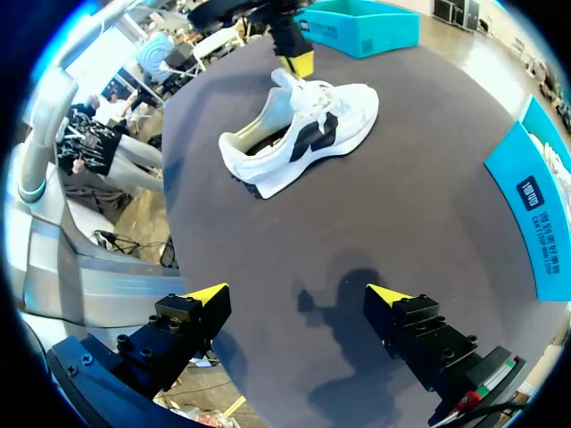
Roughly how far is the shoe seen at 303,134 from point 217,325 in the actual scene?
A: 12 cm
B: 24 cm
B
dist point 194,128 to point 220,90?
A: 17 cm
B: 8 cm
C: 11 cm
A
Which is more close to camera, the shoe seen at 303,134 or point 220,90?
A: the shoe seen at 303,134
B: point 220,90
A
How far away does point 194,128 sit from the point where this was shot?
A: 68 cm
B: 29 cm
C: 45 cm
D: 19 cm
C
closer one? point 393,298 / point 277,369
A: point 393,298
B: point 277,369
A
